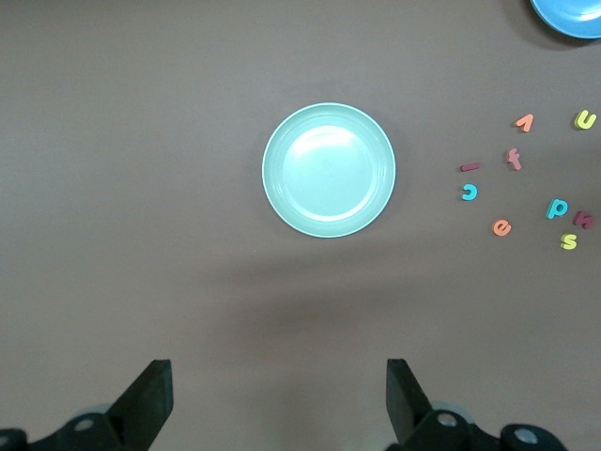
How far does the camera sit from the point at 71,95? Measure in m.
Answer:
0.549 m
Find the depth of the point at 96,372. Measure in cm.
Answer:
62.1 cm
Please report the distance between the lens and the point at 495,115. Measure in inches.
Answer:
21.5 in
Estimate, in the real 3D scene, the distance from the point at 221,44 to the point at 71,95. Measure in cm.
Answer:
24.2 cm
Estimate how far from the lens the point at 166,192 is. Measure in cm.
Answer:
57.1 cm
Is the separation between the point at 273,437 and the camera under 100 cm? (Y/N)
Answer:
Y
